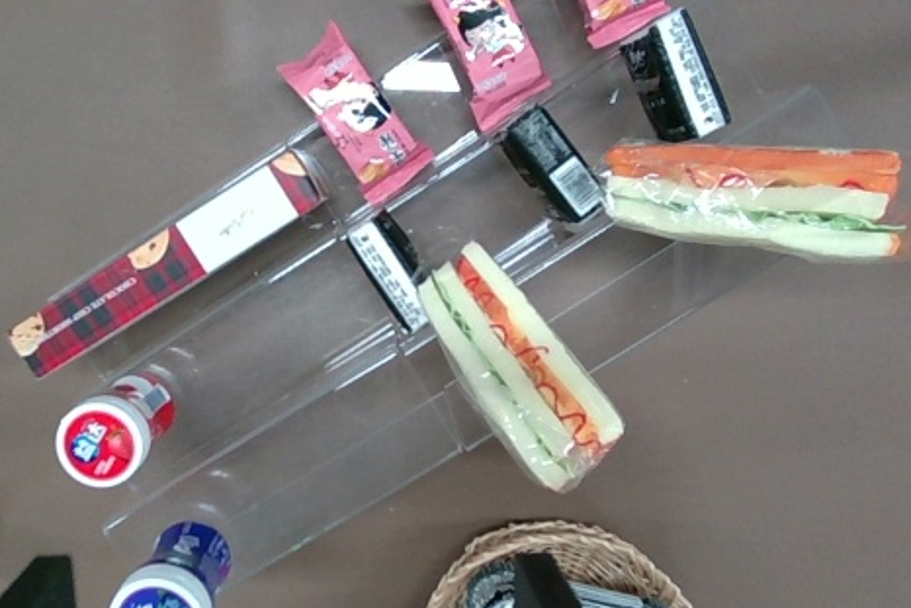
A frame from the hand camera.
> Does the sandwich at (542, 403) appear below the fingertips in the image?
No.
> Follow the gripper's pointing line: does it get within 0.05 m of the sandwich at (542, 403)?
No.
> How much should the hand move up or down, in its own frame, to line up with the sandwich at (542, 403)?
Down by 0.027 m.
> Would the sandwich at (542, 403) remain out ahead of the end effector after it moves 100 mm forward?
Yes.
